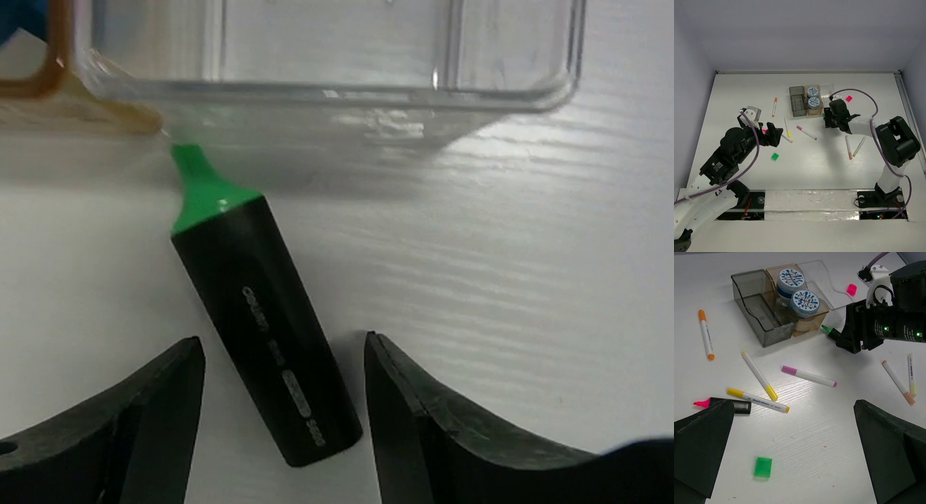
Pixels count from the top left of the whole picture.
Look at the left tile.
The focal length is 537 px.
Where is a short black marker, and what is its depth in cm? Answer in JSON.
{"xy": [265, 343], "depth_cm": 14.0}
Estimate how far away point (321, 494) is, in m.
0.159
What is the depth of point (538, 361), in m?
0.153
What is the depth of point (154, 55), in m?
0.146
